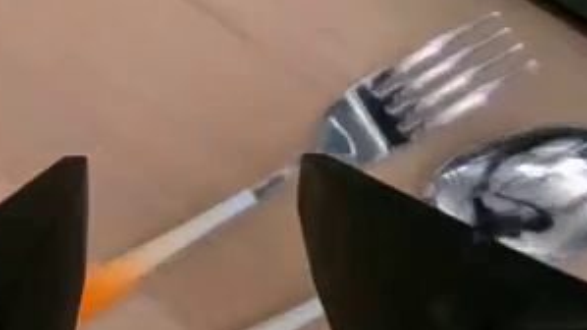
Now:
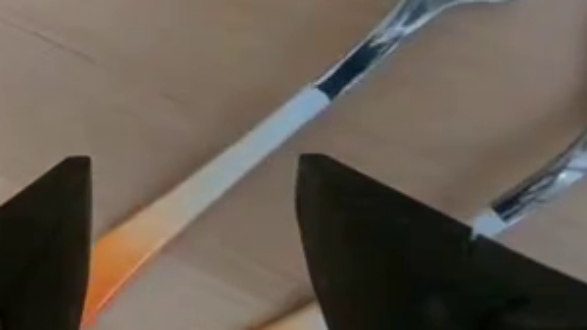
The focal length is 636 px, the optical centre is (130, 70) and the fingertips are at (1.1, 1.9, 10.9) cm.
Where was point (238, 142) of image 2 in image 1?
[198, 216]
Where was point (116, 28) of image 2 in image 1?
[138, 134]
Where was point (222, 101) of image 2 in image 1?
[192, 189]
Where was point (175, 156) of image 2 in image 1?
[155, 222]
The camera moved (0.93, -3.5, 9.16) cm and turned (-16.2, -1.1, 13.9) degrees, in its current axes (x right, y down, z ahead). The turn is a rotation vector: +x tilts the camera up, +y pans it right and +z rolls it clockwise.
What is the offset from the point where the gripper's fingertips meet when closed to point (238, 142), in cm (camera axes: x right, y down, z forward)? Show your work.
Same point in image 1: (198, 216)
Lens distortion: small
With the camera's turn undone = (198, 216) rotated by (16.2, 1.1, -13.9) degrees = (220, 14)
Shift in y = 14 - 142 = -128 px
Pixels from centre = 14 - 70 = -56 px
Depth = (focal length × move down - pixels from centre × move ahead) / shift = (636 × (-3.5) - (-56) × 9.16) / (-128) = (-2226 - (-512.96)) / (-128) = -1713.04 / (-128) = 13.4 cm
Right of the camera = (x - centre x) × depth / focal length = (238 - 130) × 13.4 / 636 = 2.3 cm
Down from the camera = (y - centre y) × depth / focal length = (142 - 70) × 13.4 / 636 = 1.5 cm
Offset = (right, down, depth) - fingertips = (2.3, 1.5, 13.4) - (1.1, 1.9, 10.9) = (1.2, -0.4, 2.5) cm
If I closed now, would that point be between the fingertips? no
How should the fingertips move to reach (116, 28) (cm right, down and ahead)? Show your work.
Same point in image 1: (138, 134)
Lens distortion: small
With the camera's turn undone = (138, 134) rotated by (16.2, 1.1, -13.9) degrees = (144, -51)
Shift in y = -51 - 28 = -79 px
Pixels from centre = -51 - 70 = -121 px
Depth = (focal length × move down - pixels from centre × move ahead) / shift = (636 × (-3.5) - (-121) × 9.16) / (-79) = (-2226 - (-1108.36)) / (-79) = -1117.64 / (-79) = 14.1 cm
Right of the camera = (x - centre x) × depth / focal length = (116 - 130) × 14.1 / 636 = -0.3 cm
Down from the camera = (y - centre y) × depth / focal length = (28 - 70) × 14.1 / 636 = -0.9 cm
Offset = (right, down, depth) - fingertips = (-0.3, -0.9, 14.1) - (1.1, 1.9, 10.9) = (-1.4, -2.8, 3.2) cm
If I closed now, would that point be between the fingertips? no
